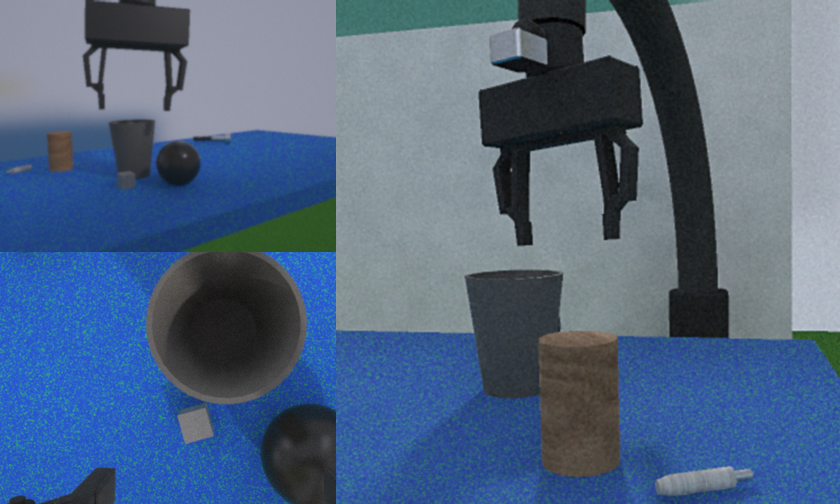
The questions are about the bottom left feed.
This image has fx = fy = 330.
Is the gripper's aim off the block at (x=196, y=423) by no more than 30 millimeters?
Yep.
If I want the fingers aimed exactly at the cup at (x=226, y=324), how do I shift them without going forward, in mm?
Right: 12 millimeters / up: 72 millimeters.
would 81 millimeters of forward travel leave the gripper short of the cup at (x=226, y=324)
Yep.
